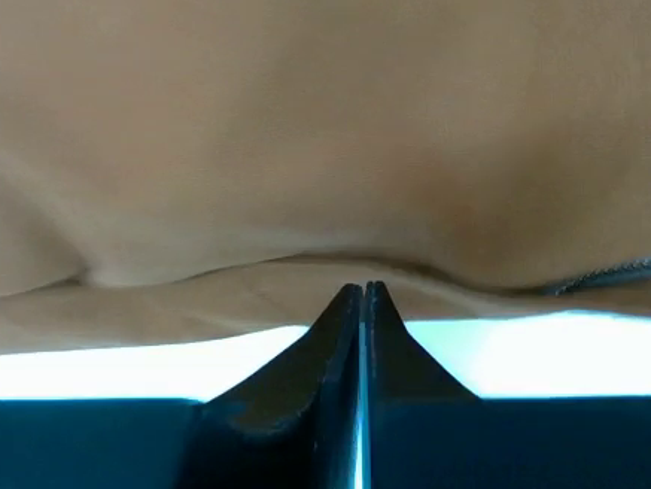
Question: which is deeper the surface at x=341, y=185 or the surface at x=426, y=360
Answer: Comparing how far the surface at x=341, y=185 and the surface at x=426, y=360 are from the camera, the farther is the surface at x=341, y=185.

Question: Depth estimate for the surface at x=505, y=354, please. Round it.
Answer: From the viewpoint of this photo, the surface at x=505, y=354 is 20 centimetres away.

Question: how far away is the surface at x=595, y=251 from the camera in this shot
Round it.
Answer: The range from the camera to the surface at x=595, y=251 is 18 centimetres.

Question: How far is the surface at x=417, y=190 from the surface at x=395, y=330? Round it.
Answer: Straight-line distance, the surface at x=417, y=190 to the surface at x=395, y=330: 9 centimetres.

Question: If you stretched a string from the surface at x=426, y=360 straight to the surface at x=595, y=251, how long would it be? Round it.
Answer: The real-world distance between the surface at x=426, y=360 and the surface at x=595, y=251 is approximately 11 centimetres.

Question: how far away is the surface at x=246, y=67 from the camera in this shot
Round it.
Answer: The surface at x=246, y=67 lies at roughly 20 centimetres from the camera.

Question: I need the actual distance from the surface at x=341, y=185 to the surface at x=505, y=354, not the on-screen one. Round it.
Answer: A straight line from the surface at x=341, y=185 to the surface at x=505, y=354 would be 8 centimetres long.

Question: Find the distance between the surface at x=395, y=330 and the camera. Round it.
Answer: Relative to the camera, the surface at x=395, y=330 sits at a depth of 11 centimetres.

